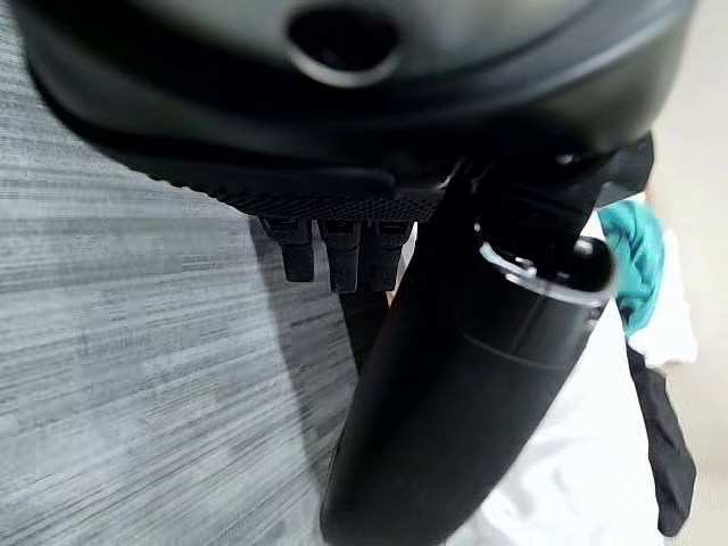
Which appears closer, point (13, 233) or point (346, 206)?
point (346, 206)

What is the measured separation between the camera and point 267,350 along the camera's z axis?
73.1cm

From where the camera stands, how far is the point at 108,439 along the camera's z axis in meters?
0.499

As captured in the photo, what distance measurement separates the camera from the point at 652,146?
61 millimetres

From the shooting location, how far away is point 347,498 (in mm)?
75

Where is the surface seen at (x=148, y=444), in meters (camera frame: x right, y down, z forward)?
(-0.361, 0.246, 0.537)

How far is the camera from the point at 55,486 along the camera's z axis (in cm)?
44.6

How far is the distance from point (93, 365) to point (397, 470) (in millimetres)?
606

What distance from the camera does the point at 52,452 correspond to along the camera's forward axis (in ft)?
1.477

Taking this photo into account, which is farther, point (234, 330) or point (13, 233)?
point (234, 330)

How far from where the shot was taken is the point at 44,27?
0.133 ft

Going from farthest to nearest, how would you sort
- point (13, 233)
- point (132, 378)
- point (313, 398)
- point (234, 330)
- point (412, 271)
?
1. point (313, 398)
2. point (234, 330)
3. point (132, 378)
4. point (13, 233)
5. point (412, 271)

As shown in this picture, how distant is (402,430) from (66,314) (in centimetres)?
61.0

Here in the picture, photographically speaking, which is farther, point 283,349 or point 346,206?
point 283,349

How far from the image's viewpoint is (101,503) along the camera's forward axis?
481 mm

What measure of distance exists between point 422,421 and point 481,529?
2.100 feet

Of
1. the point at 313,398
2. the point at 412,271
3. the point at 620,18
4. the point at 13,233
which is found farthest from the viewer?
the point at 313,398

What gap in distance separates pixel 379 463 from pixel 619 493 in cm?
57.9

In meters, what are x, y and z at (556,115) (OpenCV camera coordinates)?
(0.025, -0.025, 0.049)

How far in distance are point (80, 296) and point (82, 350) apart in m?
0.078

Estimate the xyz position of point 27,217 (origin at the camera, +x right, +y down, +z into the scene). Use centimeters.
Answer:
(-47.6, -9.3, 46.0)

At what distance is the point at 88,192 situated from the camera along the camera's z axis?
0.516 metres

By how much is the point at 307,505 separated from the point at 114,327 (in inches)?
21.43
